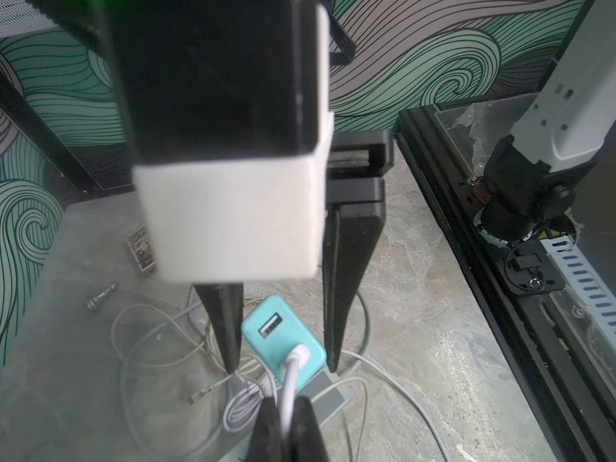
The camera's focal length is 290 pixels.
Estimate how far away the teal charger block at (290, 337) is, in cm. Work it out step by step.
True size ≈ 2.4 cm
Edges: (263, 360), (305, 325)
Size in pixels = √((305 - 263)² + (360 - 325)²) = 55 px
Depth = focal length × true size / size in pixels = 290 × 2.4 / 55 = 12.7 cm
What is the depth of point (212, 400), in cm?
37.0
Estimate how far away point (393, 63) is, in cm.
53.4
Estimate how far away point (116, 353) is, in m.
0.42
